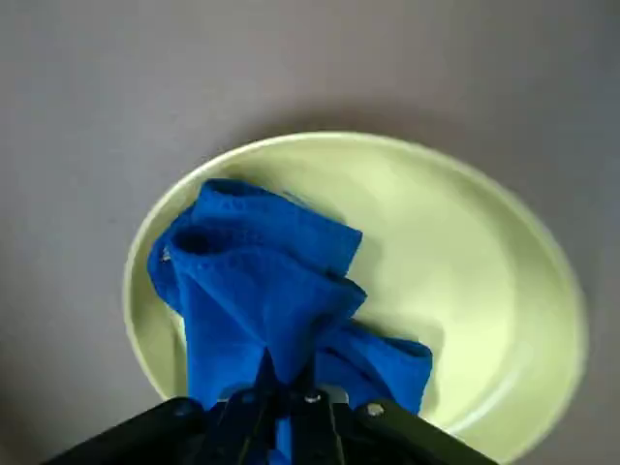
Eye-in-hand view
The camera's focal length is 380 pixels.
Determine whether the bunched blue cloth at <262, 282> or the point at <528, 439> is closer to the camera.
bunched blue cloth at <262, 282>
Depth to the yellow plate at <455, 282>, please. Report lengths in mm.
164
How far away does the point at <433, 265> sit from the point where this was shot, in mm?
162
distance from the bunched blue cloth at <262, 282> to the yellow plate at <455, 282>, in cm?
8.4
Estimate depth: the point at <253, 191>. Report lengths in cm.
15.2
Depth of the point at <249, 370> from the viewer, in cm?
16.0
